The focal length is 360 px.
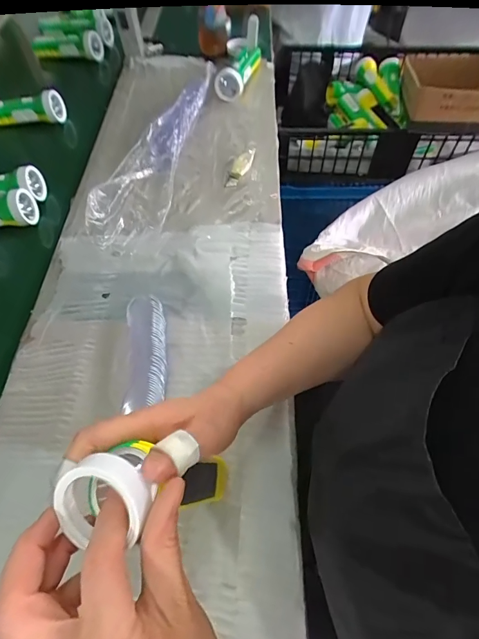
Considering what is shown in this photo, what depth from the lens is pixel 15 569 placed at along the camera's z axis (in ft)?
0.553

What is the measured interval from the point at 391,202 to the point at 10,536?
0.717 metres

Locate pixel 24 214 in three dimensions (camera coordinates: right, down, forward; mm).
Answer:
(-336, -163, 556)

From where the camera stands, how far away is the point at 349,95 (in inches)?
37.33

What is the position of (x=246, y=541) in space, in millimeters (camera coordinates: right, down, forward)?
(7, 206, 331)

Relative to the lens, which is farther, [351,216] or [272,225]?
[351,216]

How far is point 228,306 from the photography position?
0.461m

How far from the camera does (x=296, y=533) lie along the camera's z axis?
33.4 centimetres

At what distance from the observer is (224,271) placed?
1.629ft

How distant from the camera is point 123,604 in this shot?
16.1 cm

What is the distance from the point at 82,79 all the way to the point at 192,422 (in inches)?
38.28

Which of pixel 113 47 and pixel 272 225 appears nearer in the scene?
pixel 272 225

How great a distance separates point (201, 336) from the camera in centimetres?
44.5

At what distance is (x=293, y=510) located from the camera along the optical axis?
34.2 cm

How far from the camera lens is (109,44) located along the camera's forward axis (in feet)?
2.783

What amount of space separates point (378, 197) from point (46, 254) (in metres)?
0.586

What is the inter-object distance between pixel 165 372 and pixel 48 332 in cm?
17.1

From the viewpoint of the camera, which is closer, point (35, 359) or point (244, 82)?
point (35, 359)

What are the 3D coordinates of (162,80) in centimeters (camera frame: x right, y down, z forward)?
(-16.3, -50.8, 75.7)

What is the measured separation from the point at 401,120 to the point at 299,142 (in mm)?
401

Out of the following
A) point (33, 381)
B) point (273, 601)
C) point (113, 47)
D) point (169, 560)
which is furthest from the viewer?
point (113, 47)

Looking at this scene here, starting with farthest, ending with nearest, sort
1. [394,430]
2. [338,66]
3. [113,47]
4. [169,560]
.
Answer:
[338,66] > [113,47] > [394,430] > [169,560]

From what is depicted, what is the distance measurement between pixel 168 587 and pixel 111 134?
70.0 centimetres
